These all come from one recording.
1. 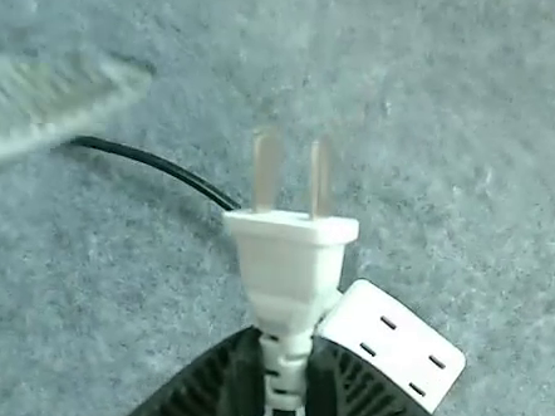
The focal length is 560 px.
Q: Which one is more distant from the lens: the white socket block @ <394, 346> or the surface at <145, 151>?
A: The surface at <145, 151>.
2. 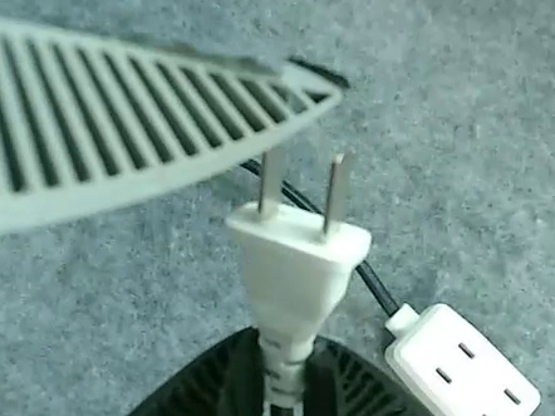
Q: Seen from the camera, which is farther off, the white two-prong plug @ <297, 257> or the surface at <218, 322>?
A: The surface at <218, 322>.
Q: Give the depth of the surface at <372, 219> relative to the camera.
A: 22.1 cm.
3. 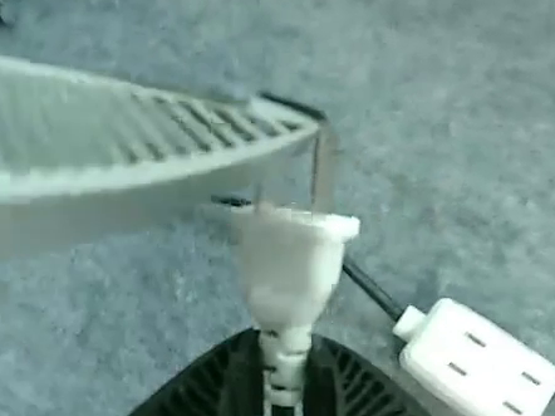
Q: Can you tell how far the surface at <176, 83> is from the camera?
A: 26.4 cm.
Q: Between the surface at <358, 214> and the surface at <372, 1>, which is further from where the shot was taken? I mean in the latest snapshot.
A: The surface at <372, 1>.
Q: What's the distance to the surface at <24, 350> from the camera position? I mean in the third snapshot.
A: 22.4 cm.
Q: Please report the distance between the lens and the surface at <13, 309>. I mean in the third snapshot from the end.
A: 21.2 cm.
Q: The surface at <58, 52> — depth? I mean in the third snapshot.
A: 27.6 cm.
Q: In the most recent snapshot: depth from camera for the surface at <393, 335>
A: 21.1 cm.
